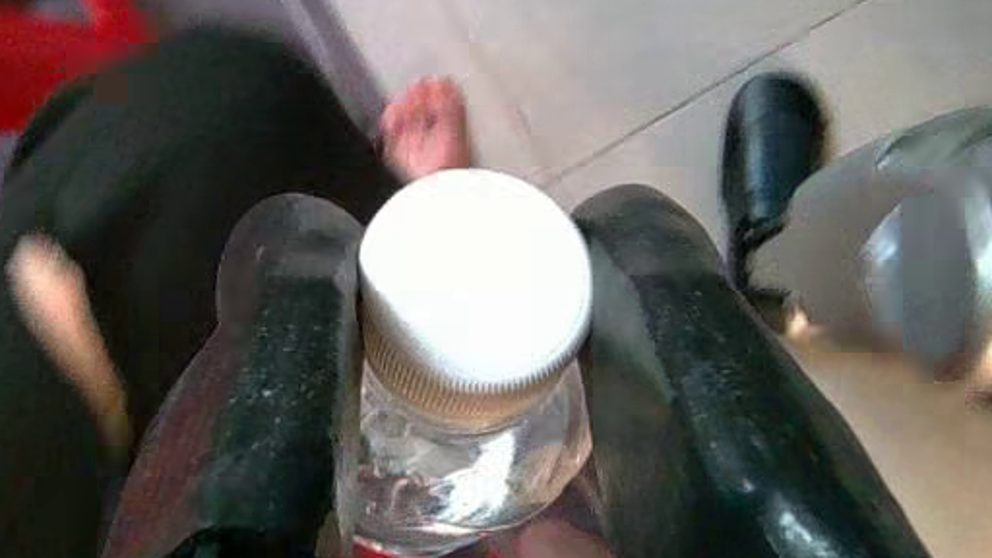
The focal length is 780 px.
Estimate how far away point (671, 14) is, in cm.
62.1
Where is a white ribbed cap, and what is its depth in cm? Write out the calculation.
Pixel: (473, 264)
Opposite edges: (469, 171), (483, 426)
Span in pixels = √((483 - 469)² + (426 - 171)²) = 255 px
Actual span ≈ 3.0 cm
Distance from the camera = focal length × actual span / span in pixels = 780 × 3.0 / 255 = 9.2 cm
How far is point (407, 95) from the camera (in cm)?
68.5
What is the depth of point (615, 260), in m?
0.081
